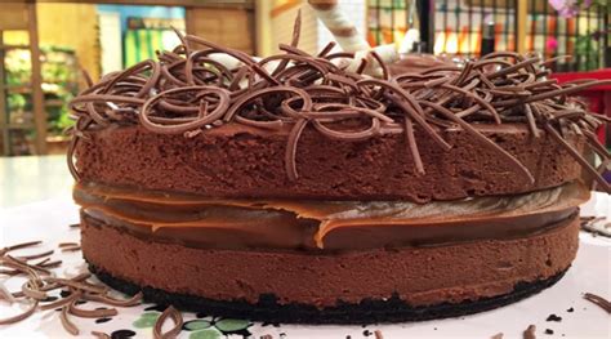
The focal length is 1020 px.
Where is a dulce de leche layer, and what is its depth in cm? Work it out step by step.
Position in the image: (325, 218)
Edges: (85, 214), (572, 214)
Apparent size = 572 - 85 = 487 px
Real size ≈ 22.9 cm
Distance = focal length · real size / apparent size = 1020 · 22.9 / 487 = 48.0 cm
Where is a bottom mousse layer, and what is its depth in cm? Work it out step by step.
Position in the image: (333, 276)
Edges: (93, 268), (561, 272)
Apparent size = √((561 - 93)² + (272 - 268)²) = 468 px
Real size ≈ 22.4 cm
Distance = focal length · real size / apparent size = 1020 · 22.4 / 468 = 48.8 cm
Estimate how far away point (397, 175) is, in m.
0.469
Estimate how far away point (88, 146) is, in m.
0.544
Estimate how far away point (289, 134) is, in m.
0.459
